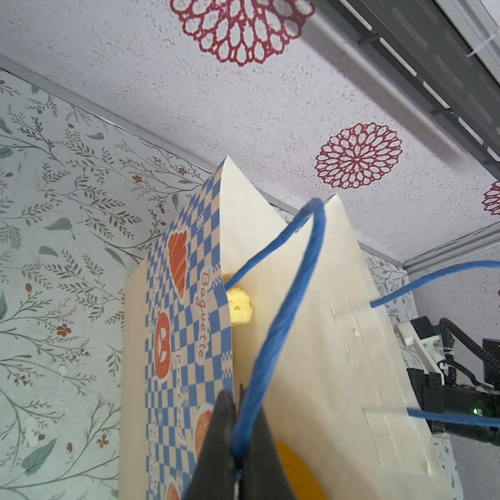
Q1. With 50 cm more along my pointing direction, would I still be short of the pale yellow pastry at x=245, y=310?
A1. no

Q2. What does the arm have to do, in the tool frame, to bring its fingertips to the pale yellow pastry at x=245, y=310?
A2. right 1.0 cm, then down 13.5 cm, then forward 21.4 cm

